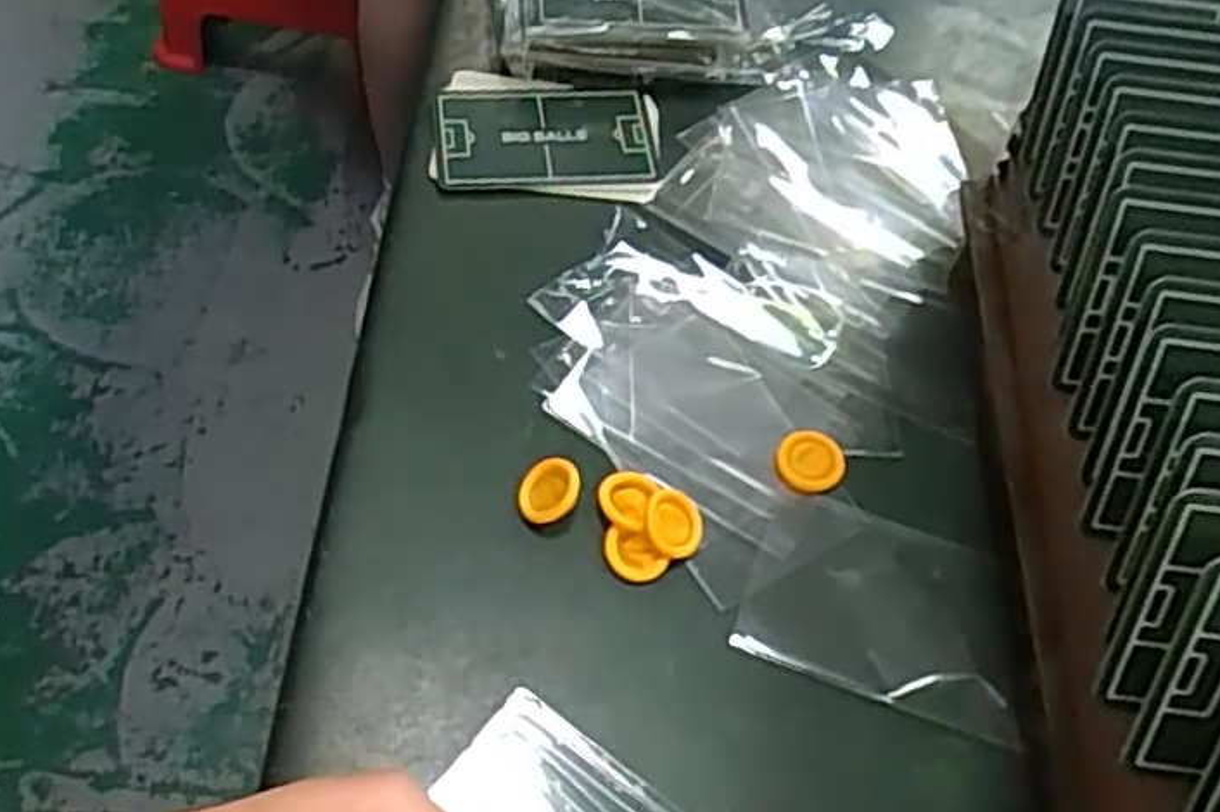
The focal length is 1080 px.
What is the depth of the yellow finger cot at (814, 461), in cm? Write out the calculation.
Edges: (774, 461), (847, 461)
Physical size: about 2.3 cm
Apparent size = 847 - 774 = 73 px
Depth = focal length * physical size / apparent size = 1080 * 2.3 / 73 = 34.0 cm
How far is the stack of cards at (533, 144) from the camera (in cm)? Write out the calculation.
Edges: (435, 128), (660, 143)
Physical size: about 8.7 cm
Apparent size = sqrt((660 - 435)^2 + (143 - 128)^2) = 225 px
Depth = focal length * physical size / apparent size = 1080 * 8.7 / 225 = 41.8 cm
